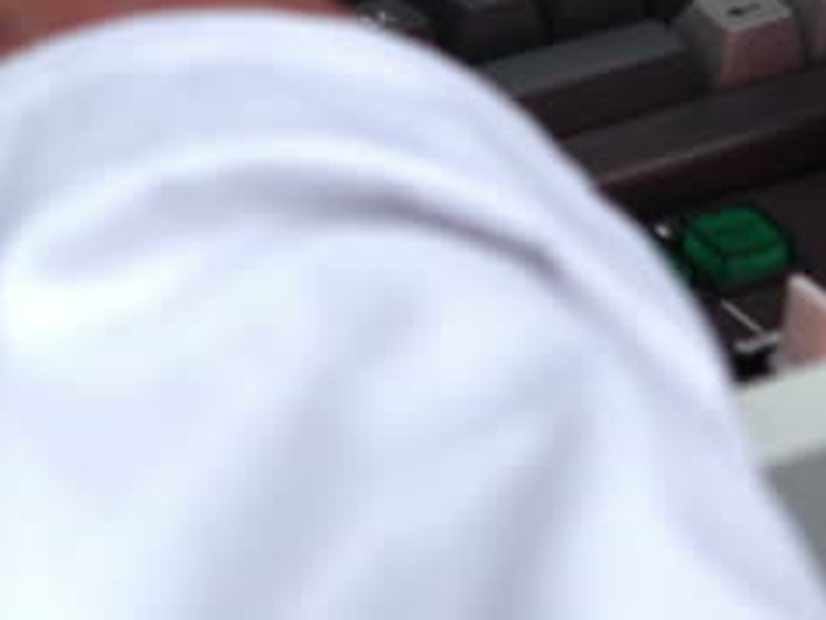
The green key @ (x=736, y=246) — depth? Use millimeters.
996 millimeters.
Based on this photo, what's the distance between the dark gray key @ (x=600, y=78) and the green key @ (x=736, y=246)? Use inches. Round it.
2 inches.
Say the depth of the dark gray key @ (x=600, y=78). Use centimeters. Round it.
103 centimeters.
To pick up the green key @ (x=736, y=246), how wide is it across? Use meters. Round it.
0.02 meters.
